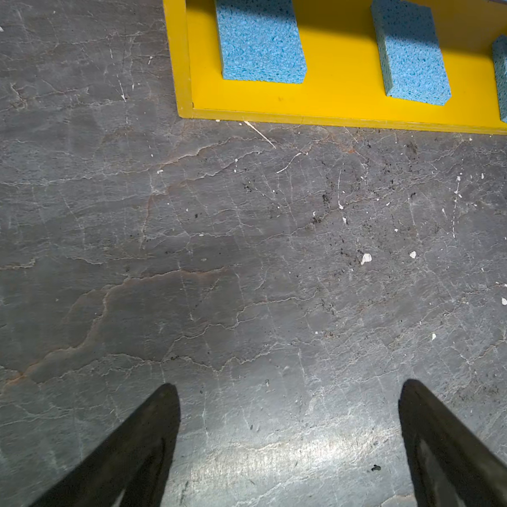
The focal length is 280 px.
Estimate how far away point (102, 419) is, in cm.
17.9
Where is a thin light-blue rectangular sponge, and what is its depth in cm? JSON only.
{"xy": [414, 72], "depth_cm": 30.2}
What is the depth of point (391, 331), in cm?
24.8
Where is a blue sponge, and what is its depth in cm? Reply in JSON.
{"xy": [259, 36], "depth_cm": 25.5}
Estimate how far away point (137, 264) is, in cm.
20.7
